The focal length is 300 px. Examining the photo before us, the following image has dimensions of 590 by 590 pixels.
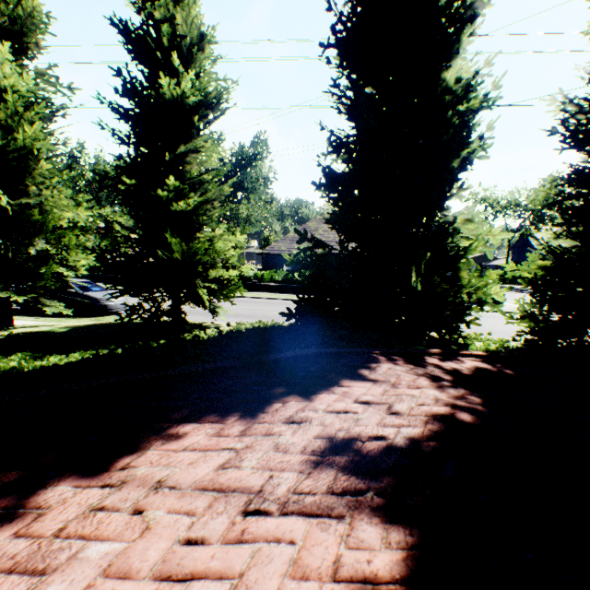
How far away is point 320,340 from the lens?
16.2 ft

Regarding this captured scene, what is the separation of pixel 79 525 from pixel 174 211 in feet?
22.5

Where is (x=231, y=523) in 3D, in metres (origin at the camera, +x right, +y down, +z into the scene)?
(-0.34, 1.24, 1.61)

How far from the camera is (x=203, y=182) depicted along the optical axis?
305 inches

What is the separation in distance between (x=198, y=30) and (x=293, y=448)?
29.8 ft

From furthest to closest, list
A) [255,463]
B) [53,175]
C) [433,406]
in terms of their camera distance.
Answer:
[53,175]
[433,406]
[255,463]

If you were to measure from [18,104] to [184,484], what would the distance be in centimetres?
1022

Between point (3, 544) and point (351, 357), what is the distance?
3.79 meters

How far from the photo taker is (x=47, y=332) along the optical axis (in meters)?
7.48

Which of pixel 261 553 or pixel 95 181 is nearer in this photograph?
pixel 261 553

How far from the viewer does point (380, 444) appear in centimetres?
236

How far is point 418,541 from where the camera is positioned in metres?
1.55

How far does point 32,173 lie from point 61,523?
1048 cm

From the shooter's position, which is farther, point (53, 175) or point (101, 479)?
point (53, 175)

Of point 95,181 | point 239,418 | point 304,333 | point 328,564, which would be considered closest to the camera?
point 328,564

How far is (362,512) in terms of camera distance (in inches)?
67.6

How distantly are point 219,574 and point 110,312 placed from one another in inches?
638

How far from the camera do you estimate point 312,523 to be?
1.63 meters

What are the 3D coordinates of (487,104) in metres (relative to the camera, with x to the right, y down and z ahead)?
(4.05, -4.02, 6.22)

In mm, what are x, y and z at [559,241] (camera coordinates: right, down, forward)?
(6925, -1390, 7734)

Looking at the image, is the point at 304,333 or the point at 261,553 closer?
the point at 261,553

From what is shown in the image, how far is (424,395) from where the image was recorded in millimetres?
3289

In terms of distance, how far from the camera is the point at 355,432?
2.51 m
